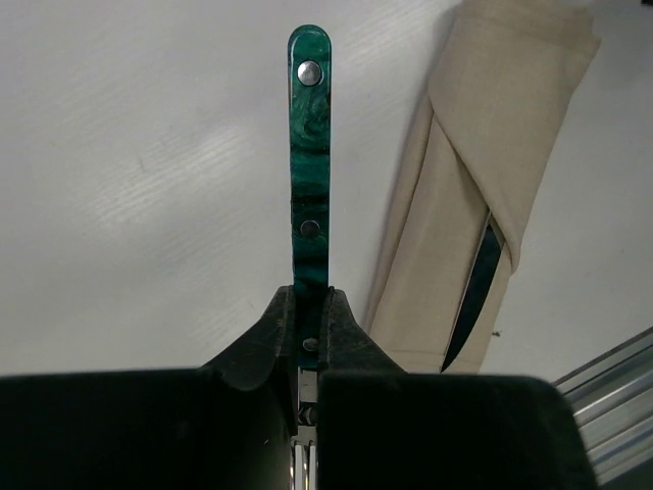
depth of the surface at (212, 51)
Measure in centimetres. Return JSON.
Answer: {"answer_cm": 23.2}
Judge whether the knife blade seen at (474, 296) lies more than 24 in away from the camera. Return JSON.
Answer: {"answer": false}
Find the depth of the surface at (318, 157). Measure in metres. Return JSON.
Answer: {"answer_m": 0.114}
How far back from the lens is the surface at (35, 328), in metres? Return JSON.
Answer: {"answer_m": 0.260}
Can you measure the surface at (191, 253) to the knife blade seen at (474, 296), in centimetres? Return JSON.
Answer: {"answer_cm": 19.5}
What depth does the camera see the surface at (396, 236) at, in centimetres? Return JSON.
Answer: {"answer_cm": 26.7}
